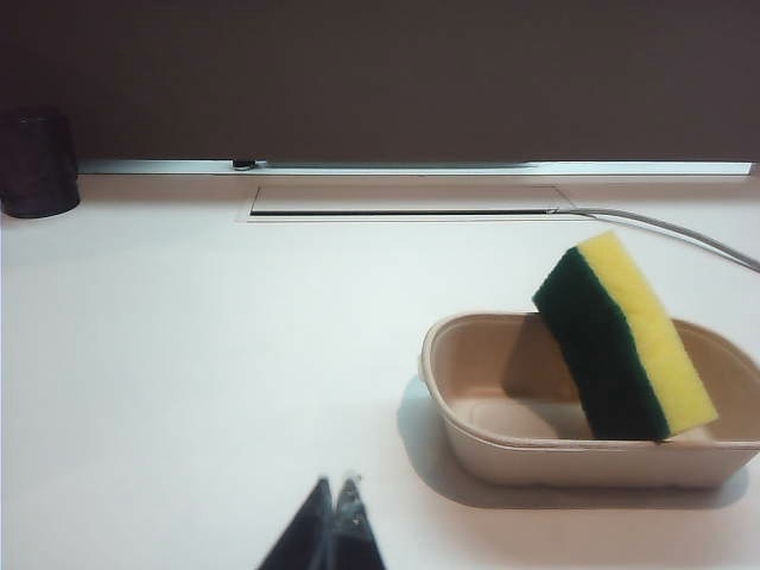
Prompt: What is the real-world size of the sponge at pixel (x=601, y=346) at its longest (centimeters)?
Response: I make the sponge at pixel (x=601, y=346) about 10.3 centimeters.

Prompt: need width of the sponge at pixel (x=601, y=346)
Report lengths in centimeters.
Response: Best guess: 6.3 centimeters.

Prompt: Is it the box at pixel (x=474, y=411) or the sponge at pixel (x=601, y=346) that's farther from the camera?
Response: That's the box.

